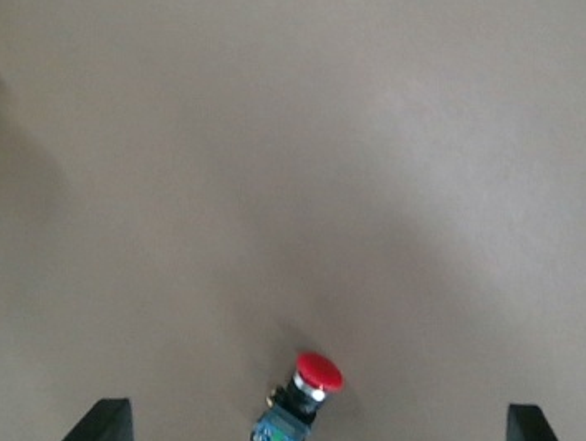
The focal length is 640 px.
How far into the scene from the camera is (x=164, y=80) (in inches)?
20.20

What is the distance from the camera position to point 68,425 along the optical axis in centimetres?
54.2

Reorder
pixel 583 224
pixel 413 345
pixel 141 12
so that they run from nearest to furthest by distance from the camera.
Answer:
1. pixel 583 224
2. pixel 413 345
3. pixel 141 12

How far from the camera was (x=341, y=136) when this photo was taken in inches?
19.06

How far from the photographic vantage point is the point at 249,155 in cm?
50.1

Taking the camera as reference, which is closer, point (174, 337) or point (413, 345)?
point (413, 345)

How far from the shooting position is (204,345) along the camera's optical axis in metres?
0.515

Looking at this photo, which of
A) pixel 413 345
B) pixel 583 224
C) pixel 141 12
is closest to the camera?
pixel 583 224

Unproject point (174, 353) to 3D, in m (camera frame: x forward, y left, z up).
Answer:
(0.520, 0.091, -0.103)

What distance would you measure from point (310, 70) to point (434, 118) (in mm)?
102

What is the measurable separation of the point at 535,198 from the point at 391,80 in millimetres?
138

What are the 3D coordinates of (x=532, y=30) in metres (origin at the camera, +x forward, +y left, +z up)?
(0.449, -0.176, 0.140)

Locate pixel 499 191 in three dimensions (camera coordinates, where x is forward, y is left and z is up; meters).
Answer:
(0.460, -0.153, 0.021)

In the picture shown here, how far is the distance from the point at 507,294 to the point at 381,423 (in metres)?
0.136

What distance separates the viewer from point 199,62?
50.6cm

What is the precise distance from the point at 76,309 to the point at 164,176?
0.421 ft

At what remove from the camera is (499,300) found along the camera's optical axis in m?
0.464

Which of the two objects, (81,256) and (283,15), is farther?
(81,256)

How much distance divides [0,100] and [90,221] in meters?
0.125

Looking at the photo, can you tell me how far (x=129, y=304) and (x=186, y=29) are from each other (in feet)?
0.724

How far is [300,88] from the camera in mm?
490

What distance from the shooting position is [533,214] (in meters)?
0.455

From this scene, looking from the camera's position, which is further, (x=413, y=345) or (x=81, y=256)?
(x=81, y=256)
